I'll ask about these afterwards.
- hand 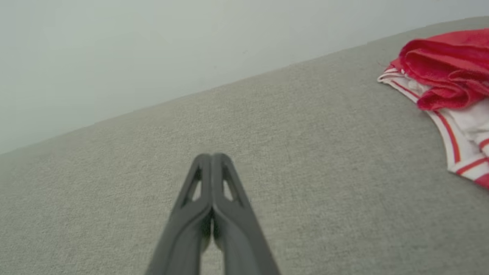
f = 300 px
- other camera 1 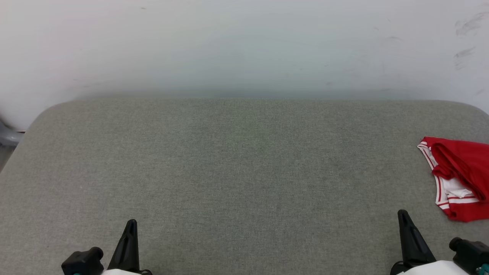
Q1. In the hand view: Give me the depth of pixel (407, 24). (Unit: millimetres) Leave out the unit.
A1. 614

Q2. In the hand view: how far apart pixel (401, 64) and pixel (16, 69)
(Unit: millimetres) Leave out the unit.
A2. 779

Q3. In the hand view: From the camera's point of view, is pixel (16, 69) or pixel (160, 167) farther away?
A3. pixel (16, 69)

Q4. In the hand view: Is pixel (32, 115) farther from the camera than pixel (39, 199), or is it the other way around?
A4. pixel (32, 115)

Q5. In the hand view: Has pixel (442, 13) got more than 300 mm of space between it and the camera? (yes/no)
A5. Yes.

